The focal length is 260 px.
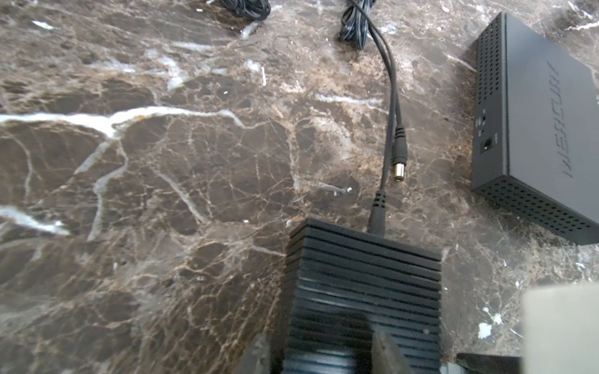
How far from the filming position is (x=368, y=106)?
0.569ft

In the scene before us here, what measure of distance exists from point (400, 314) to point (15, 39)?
0.668 ft

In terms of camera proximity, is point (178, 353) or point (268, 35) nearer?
point (178, 353)

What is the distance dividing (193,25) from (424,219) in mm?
172

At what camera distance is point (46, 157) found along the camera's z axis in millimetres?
119

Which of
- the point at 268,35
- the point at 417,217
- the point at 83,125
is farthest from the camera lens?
the point at 268,35

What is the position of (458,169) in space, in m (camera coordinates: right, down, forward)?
(0.109, -0.011, 0.174)

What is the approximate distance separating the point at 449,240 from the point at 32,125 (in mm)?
212

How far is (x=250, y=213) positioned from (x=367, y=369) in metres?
0.079

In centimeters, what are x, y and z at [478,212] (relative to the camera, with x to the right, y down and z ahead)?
(11.8, 1.6, 16.5)

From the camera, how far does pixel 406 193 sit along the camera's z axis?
15.6cm

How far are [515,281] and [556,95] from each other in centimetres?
14.5

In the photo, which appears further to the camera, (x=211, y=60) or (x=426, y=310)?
(x=211, y=60)

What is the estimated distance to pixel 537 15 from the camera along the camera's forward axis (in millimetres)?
289

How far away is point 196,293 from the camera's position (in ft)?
0.369

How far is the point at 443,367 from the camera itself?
111 millimetres

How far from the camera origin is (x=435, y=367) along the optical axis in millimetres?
98

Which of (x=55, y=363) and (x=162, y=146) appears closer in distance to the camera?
(x=55, y=363)

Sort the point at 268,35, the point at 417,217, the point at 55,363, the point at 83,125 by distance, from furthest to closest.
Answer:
the point at 268,35, the point at 417,217, the point at 83,125, the point at 55,363

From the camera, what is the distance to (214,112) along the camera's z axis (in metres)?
0.145

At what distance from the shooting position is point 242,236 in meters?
0.125

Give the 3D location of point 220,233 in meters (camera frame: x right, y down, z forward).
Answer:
(-0.035, 0.020, 0.123)

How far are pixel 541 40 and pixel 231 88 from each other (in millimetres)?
261
